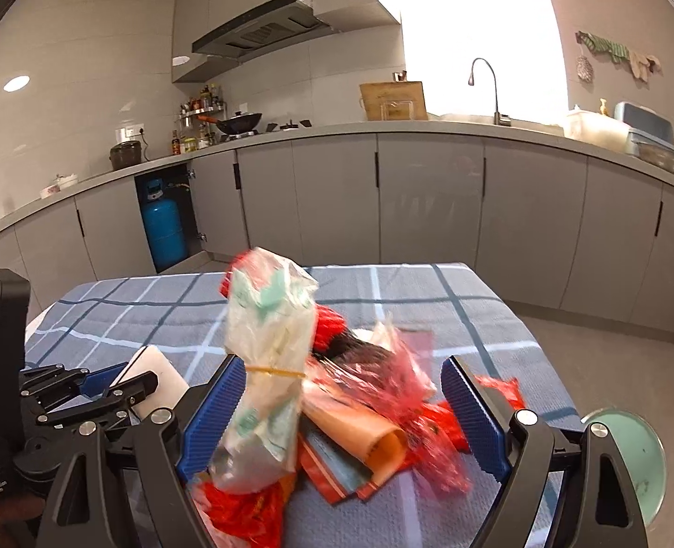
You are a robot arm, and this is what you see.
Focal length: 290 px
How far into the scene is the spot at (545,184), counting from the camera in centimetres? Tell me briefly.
The depth is 81.7 cm.
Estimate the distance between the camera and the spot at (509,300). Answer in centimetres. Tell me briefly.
It's 107.2 cm away.
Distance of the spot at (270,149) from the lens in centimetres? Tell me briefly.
Depth: 131.9 cm.
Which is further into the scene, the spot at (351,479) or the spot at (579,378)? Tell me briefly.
The spot at (579,378), by depth.
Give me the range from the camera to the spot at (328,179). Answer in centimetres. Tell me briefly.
Approximately 124.9 cm.
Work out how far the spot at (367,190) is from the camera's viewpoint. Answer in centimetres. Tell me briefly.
Looks like 118.4 cm.
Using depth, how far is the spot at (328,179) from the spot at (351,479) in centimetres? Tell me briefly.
Straight line: 123.1 cm.
